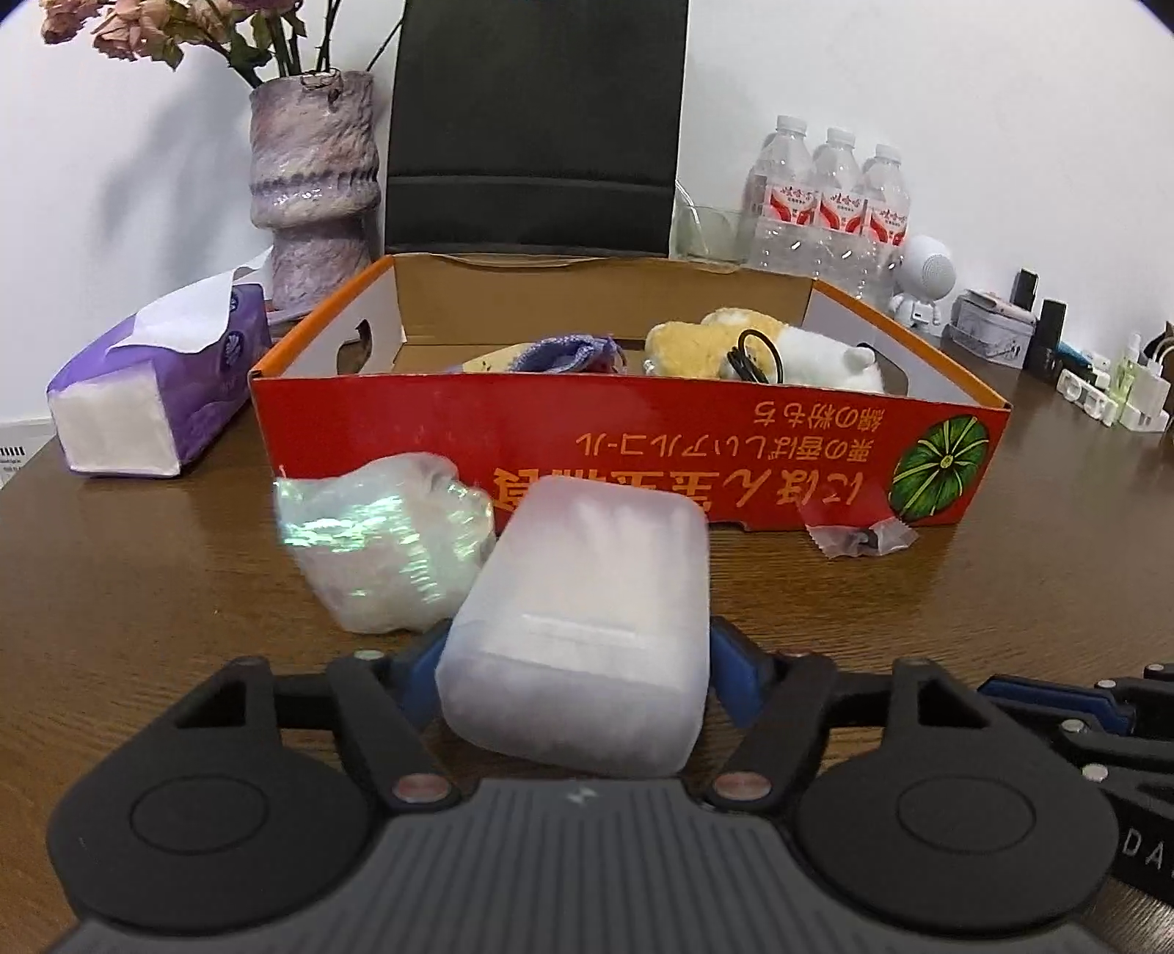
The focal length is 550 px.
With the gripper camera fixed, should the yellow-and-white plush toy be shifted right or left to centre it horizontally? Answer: Left.
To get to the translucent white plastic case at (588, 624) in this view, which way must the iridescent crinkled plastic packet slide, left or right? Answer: Right.
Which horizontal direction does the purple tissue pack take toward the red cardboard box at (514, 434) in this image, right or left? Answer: Right.
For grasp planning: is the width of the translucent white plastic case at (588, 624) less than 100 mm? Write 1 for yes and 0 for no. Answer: 1
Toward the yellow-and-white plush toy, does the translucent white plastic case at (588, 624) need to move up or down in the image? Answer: Up.
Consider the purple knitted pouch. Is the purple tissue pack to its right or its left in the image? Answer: Left.
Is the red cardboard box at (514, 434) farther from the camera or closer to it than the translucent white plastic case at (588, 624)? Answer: Farther.
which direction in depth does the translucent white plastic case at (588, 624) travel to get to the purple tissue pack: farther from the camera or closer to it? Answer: Farther.
